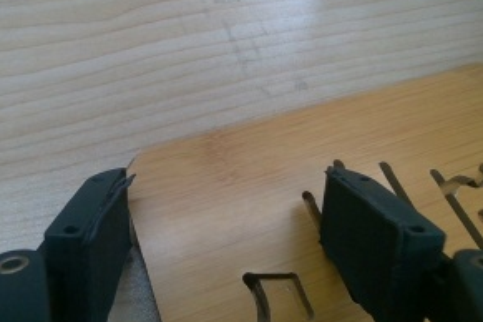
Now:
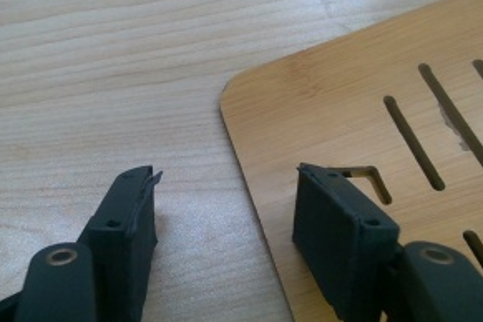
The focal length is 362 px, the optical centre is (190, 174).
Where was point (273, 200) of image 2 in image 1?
[177, 316]
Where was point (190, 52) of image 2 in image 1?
[89, 129]
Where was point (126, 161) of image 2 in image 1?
hidden
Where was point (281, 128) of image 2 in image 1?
[186, 226]
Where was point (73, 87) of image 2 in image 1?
out of view
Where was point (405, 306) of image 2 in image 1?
on the gripper
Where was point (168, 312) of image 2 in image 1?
out of view
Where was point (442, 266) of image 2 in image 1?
on the gripper
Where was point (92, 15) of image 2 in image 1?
out of view
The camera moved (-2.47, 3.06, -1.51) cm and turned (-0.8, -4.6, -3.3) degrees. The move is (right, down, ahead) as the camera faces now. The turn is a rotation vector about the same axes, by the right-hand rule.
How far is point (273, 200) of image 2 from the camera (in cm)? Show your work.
Same point in image 1: (177, 316)
Lens distortion: small
Corrected for the turn = (177, 316) rotated by (0.8, 4.6, 3.3) degrees = (198, 310)
Disparity in y = 310 − 200 = 110 px
Pixels from centre = 310 − 174 = 136 px
Depth = (focal length × move down − pixels from centre × move ahead) / disparity = (362 × 3.06 − 136 × (-1.51)) / 110 = (1107.72 − (-205.36)) / 110 = 1313.08 / 110 = 11.9 cm
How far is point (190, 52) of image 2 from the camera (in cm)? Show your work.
Same point in image 1: (89, 129)
Lens distortion: small
Corrected for the turn = (89, 129) rotated by (0.8, 4.6, 3.3) degrees = (122, 120)
Disparity in x = 122 − 190 = -68 px
Pixels from centre = 122 − 190 = -68 px
Depth = (focal length × move right − pixels from centre × move ahead) / disparity = (362 × (-2.47) − (-68) × (-1.51)) / (-68) = (-894.14 − 102.68) / (-68) = -996.82 / (-68) = 14.7 cm
